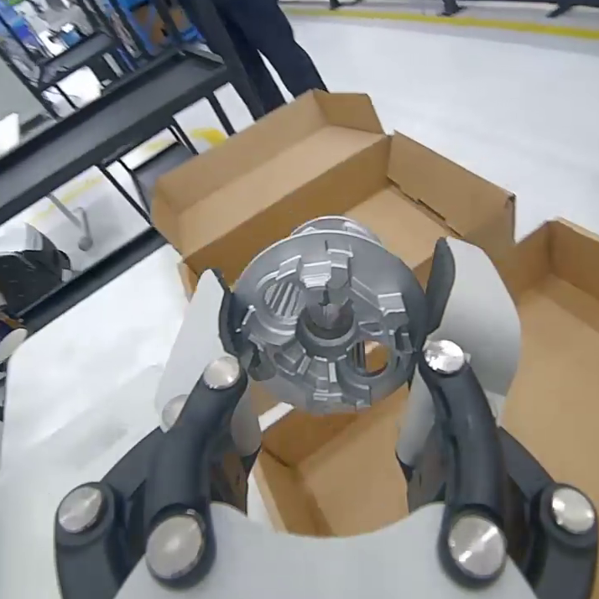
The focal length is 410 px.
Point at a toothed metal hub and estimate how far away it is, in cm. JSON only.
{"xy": [334, 321], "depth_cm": 11.4}
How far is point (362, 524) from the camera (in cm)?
28.8
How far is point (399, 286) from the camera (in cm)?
11.0
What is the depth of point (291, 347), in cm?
11.4
